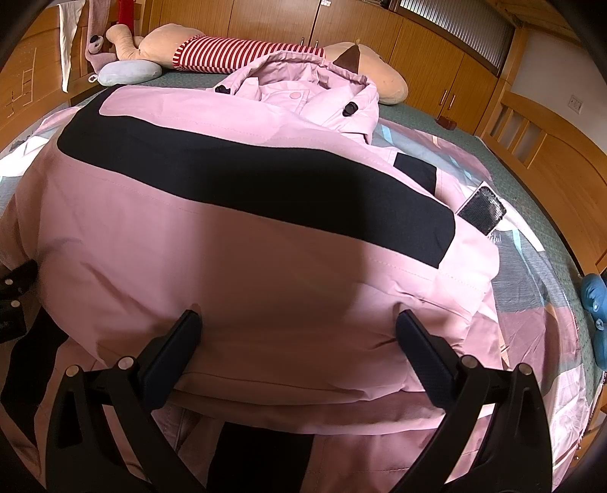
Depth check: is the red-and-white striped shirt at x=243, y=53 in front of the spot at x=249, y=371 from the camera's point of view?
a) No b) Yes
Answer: a) No
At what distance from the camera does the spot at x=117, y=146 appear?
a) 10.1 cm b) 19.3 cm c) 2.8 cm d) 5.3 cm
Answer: a) 10.1 cm
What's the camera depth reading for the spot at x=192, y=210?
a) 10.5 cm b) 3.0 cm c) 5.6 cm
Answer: a) 10.5 cm
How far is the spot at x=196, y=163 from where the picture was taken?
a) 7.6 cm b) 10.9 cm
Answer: b) 10.9 cm
